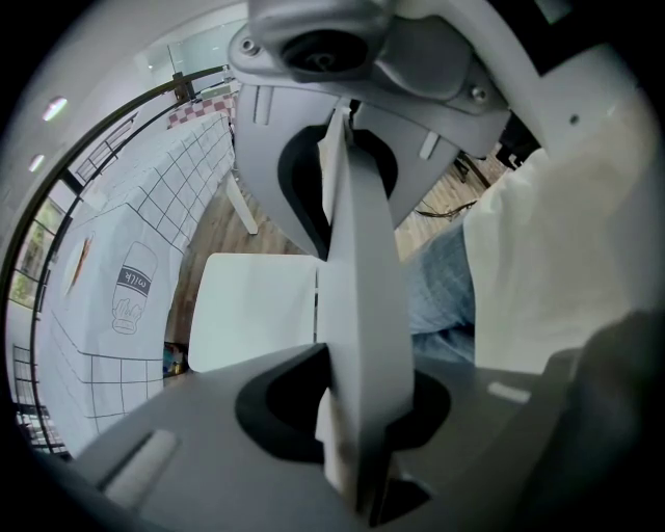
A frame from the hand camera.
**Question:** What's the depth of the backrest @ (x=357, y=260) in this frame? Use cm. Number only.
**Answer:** 6.3

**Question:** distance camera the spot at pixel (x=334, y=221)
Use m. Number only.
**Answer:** 0.099

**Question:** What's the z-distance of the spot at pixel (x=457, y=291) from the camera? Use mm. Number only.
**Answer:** 203

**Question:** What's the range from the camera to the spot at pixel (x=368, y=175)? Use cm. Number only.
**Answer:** 8.0

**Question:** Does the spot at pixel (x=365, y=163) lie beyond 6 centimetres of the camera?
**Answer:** Yep

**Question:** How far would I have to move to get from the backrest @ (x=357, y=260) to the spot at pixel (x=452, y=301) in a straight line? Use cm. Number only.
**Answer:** 24.1

